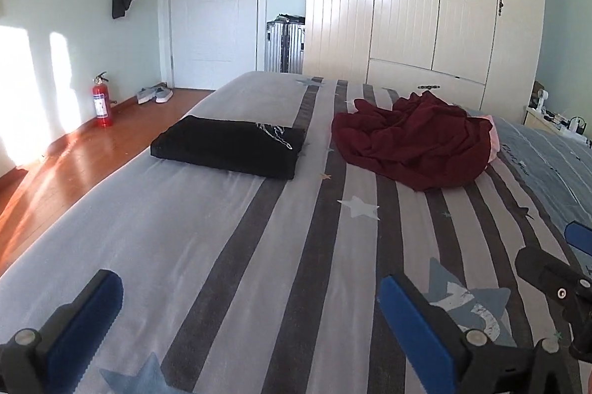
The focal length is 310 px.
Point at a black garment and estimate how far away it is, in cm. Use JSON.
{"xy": [250, 148], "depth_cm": 58.3}
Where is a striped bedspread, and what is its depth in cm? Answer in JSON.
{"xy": [250, 356], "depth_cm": 25.8}
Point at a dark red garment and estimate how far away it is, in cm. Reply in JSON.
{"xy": [427, 144], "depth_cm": 60.9}
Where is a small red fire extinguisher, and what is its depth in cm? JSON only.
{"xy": [100, 92], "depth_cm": 184.8}
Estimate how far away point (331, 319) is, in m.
0.29
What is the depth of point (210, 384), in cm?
23.0
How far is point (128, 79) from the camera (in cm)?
219.7
